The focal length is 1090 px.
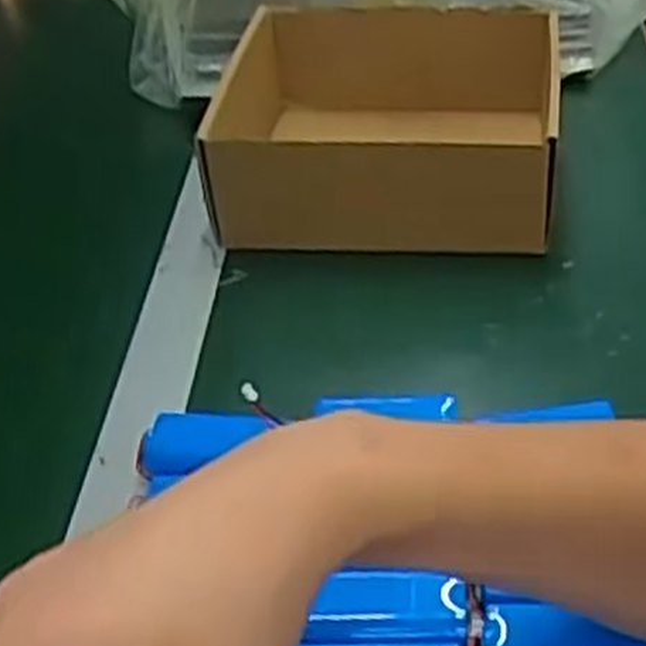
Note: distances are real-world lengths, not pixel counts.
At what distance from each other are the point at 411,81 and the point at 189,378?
0.328 m

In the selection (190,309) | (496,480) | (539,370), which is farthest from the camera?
(190,309)

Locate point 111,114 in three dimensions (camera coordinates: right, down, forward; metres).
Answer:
(-0.159, -0.155, 0.879)

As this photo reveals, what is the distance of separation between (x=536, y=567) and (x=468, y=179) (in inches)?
12.19

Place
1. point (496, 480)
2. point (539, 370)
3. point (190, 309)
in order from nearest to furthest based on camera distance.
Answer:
point (496, 480) → point (539, 370) → point (190, 309)

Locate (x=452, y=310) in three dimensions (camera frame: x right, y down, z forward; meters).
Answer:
(0.072, -0.006, 0.602)

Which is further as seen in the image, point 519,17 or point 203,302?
point 519,17

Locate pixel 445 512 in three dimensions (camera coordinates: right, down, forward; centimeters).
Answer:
(3.6, 5.6, 31.8)

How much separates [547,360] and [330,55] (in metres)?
0.324

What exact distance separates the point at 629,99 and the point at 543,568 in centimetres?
53.9

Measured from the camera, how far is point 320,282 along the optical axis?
0.633m

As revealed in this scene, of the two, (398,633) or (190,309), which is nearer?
(398,633)

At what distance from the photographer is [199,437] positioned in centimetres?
49.8

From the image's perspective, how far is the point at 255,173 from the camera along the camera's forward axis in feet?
2.019

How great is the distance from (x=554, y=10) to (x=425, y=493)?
0.554m

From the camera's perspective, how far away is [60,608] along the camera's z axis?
0.293 meters

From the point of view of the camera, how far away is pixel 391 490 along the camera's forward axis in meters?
0.314

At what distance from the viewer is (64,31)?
0.875 m

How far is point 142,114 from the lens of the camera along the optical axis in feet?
2.870

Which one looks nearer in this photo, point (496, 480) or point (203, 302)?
point (496, 480)

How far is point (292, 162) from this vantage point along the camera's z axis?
60.4cm

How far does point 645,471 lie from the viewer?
0.335 meters

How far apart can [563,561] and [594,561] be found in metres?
0.010
